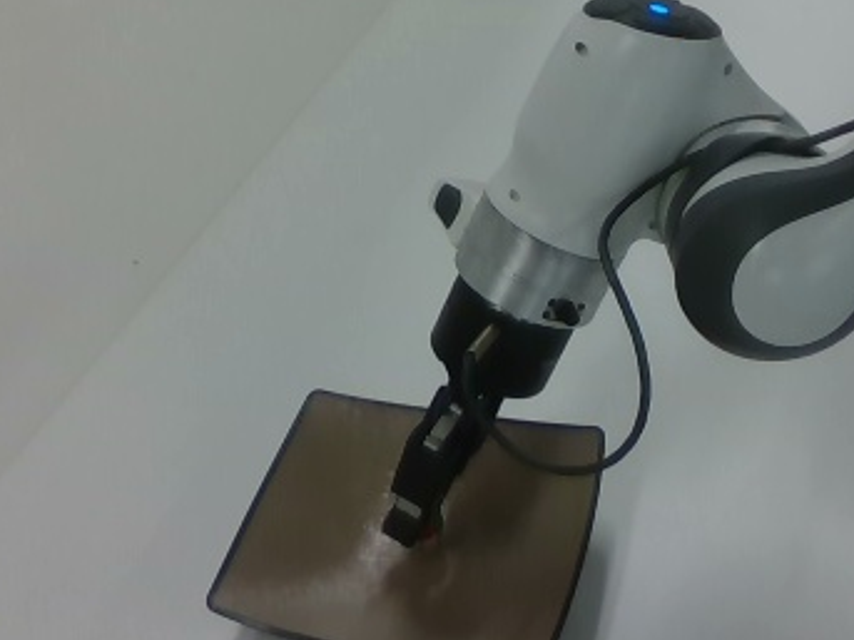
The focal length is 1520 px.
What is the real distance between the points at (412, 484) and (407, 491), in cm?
1.6
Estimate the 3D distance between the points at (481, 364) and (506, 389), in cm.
2.1
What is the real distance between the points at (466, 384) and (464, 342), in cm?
2.5
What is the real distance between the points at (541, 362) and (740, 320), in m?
0.148
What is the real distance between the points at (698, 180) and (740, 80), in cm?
6.2
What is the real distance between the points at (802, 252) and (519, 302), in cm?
16.6
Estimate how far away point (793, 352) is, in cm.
74.6
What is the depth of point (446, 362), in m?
0.860
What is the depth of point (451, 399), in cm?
86.1
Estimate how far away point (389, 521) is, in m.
0.923
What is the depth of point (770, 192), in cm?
72.3
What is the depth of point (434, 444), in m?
0.850
